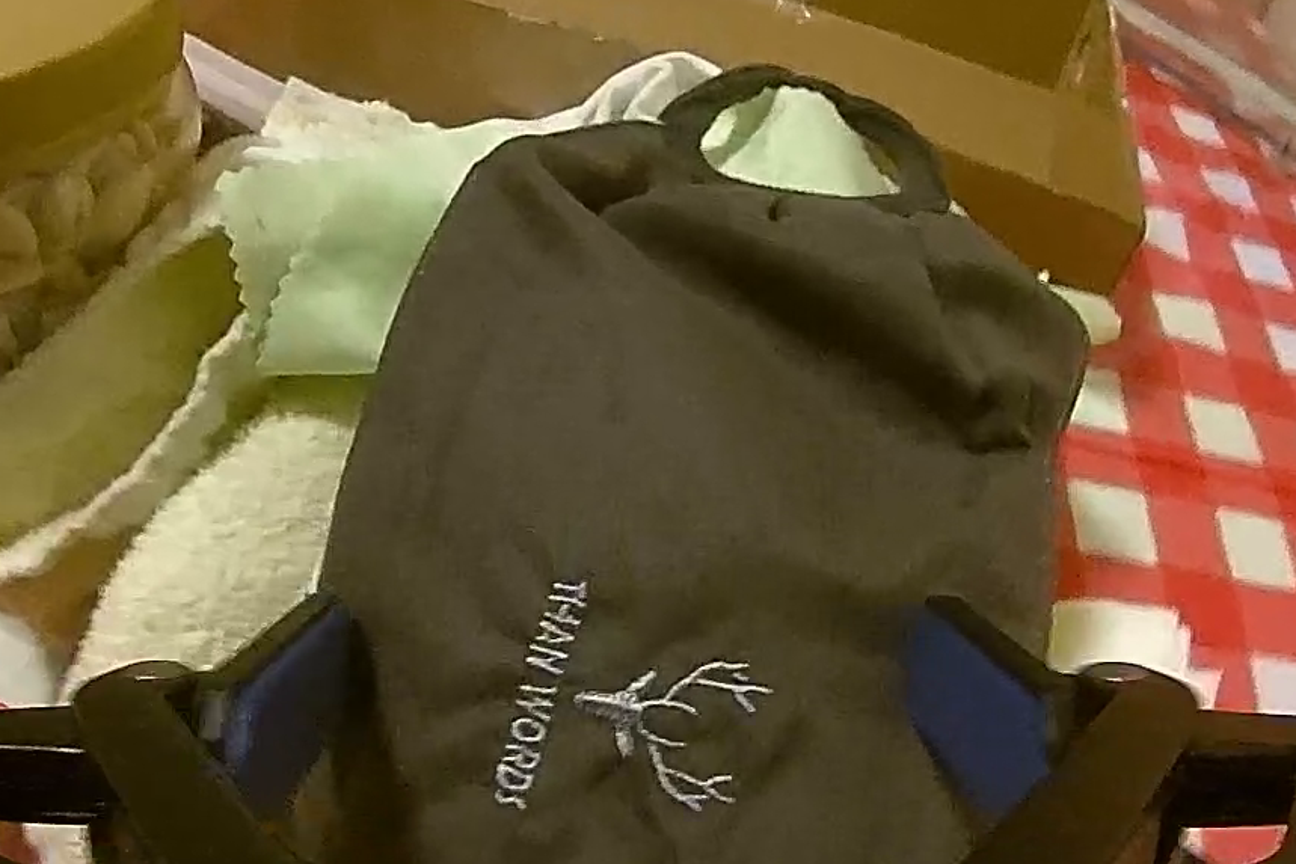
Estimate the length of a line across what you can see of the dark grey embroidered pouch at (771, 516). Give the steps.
Physical size ≈ 11.2 cm
Edges: (348, 458), (1057, 555)
Size in the image = √((1057 − 348)² + (555 − 458)²) = 716 px
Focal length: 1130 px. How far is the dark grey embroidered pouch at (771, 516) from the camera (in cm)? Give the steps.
Depth = focal length × physical size ÷ size in the image = 1130 × 11.2 ÷ 716 = 17.7 cm
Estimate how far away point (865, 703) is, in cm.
15.0
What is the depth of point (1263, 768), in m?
0.077
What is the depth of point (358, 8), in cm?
33.4
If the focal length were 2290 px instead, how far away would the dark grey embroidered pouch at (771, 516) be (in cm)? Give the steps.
Depth = focal length × physical size ÷ size in the image = 2290 × 11.2 ÷ 716 = 35.8 cm
